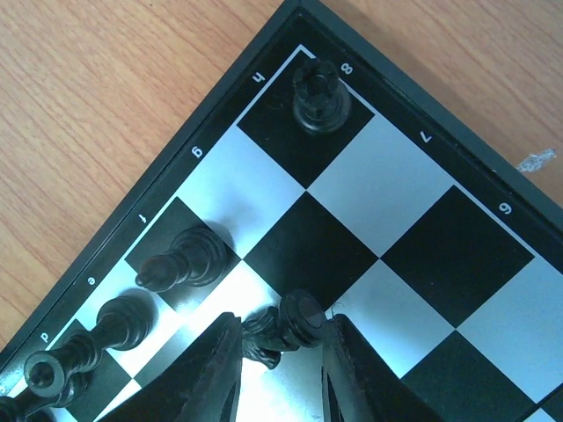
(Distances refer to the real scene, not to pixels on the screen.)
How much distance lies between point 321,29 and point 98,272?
11.4 cm

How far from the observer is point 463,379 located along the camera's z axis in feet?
0.346

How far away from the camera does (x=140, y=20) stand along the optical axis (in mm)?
135

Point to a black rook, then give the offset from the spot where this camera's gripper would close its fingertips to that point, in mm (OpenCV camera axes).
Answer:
(319, 94), offset (8, -62, -13)

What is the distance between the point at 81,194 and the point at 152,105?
49 mm

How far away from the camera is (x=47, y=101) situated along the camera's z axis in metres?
0.145

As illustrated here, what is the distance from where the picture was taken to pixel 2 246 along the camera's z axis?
0.503 ft

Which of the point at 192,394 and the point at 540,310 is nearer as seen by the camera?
the point at 192,394

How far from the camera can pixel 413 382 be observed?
0.108m

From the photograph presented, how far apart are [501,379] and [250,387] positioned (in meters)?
0.080

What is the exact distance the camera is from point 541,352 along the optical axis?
10.1cm

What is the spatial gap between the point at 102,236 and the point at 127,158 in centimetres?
3.4

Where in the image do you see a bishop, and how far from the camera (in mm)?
(185, 259), 98 mm

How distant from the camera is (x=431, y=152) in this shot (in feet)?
0.339

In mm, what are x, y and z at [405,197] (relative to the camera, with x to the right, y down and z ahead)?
(38, -4, 105)

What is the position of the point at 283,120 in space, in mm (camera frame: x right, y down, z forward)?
(1, -29, 111)

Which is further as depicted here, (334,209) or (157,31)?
(157,31)

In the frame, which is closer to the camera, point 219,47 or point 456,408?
point 456,408

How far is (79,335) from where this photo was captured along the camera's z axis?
3.90 inches
